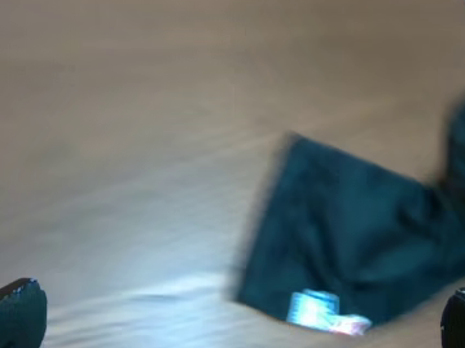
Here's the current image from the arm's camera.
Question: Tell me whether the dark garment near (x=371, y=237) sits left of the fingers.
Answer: no

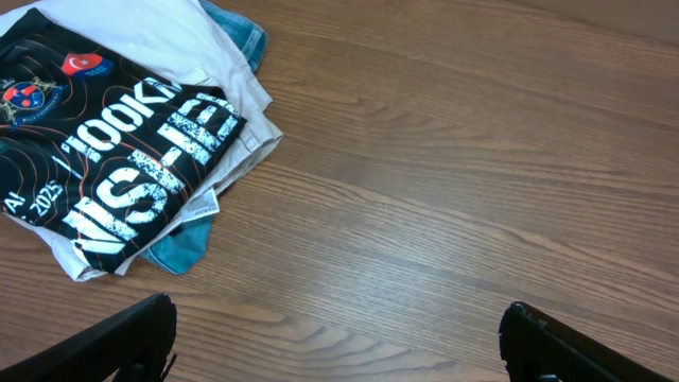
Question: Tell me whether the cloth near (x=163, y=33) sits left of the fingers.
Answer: yes

